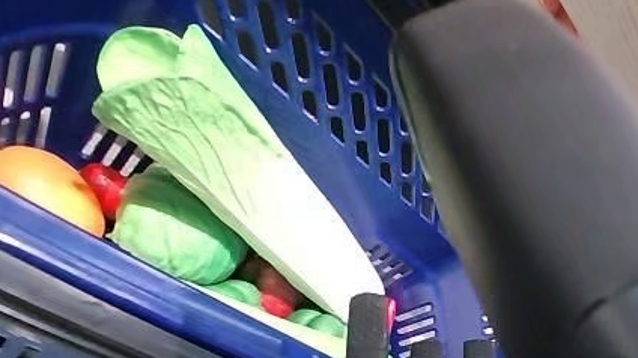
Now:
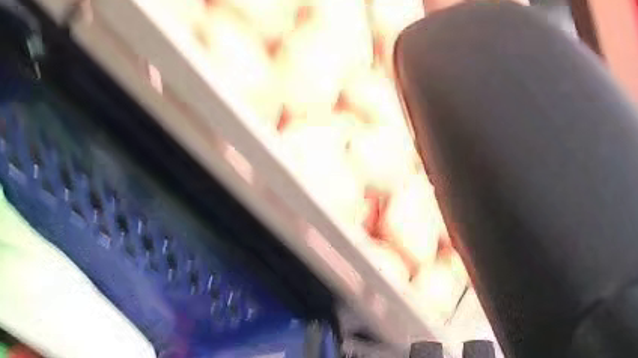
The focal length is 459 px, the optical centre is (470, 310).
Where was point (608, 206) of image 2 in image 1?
on the gripper
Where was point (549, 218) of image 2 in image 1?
on the gripper
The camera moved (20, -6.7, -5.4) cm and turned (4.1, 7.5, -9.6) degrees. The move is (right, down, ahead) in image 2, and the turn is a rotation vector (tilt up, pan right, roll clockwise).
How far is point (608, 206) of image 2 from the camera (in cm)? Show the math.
Same point in image 1: it moves with the camera, so can't triangulate
Estimated depth ≈ 5.7 cm
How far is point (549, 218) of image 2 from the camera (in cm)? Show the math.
Same point in image 1: it moves with the camera, so can't triangulate
Estimated depth ≈ 6.0 cm
